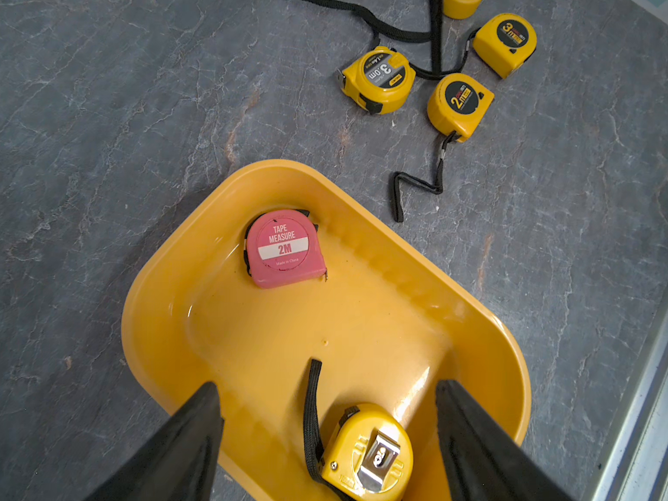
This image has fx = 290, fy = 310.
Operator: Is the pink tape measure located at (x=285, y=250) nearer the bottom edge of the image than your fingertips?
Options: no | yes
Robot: no
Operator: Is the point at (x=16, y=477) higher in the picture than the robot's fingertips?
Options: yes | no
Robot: no
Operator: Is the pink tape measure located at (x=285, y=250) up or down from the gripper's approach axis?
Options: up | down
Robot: down
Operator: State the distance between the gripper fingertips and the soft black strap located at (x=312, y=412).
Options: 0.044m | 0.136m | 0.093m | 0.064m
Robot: 0.136m
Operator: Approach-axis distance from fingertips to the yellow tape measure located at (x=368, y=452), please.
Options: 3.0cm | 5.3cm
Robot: 5.3cm
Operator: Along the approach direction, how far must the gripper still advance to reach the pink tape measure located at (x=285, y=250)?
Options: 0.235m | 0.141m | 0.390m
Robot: 0.141m
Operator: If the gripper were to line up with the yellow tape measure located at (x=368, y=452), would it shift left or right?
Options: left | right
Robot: right
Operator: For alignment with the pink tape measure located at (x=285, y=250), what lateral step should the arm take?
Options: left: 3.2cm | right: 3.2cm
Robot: left: 3.2cm
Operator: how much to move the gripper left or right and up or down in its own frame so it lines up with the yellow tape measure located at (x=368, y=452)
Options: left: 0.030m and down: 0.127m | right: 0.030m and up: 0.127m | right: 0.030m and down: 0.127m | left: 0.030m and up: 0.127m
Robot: right: 0.030m and down: 0.127m
